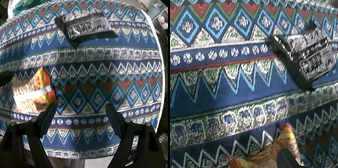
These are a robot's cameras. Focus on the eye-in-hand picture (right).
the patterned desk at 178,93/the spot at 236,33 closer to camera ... the patterned desk at 178,93
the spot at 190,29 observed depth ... 169 mm
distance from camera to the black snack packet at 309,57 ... 206 mm
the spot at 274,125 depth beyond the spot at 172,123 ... 48 mm
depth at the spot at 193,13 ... 171 mm
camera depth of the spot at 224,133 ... 158 mm
